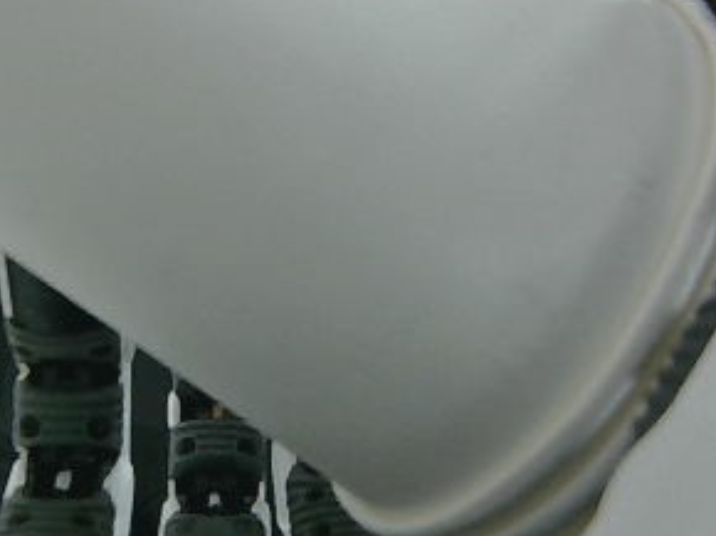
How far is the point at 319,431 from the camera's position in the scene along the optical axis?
0.122 m

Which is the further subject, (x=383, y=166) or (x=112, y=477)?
(x=112, y=477)

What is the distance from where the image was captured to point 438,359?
4.46 inches

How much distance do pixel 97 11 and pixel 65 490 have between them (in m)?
0.089

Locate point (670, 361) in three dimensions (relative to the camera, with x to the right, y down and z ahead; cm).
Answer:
(2.8, 0.8, 10.5)

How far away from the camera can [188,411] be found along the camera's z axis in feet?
0.645

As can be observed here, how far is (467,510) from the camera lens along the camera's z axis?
4.55 inches

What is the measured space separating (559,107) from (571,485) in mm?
36

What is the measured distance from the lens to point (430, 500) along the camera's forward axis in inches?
4.70

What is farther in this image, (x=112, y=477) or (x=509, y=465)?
(x=112, y=477)

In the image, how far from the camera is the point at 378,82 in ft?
0.366

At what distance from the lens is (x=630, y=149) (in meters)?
0.111

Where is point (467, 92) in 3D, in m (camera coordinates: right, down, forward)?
(0.011, -0.017, 0.113)

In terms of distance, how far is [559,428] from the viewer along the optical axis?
110mm

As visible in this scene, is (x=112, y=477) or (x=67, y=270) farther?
(x=112, y=477)

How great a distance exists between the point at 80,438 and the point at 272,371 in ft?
0.219

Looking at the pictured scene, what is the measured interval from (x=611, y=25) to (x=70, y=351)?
9.7 centimetres

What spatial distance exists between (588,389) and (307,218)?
3.1cm

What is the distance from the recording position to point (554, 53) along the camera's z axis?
115 millimetres

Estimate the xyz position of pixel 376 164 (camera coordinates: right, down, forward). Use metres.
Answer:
(0.002, -0.010, 0.111)

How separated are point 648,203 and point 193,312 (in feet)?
0.153
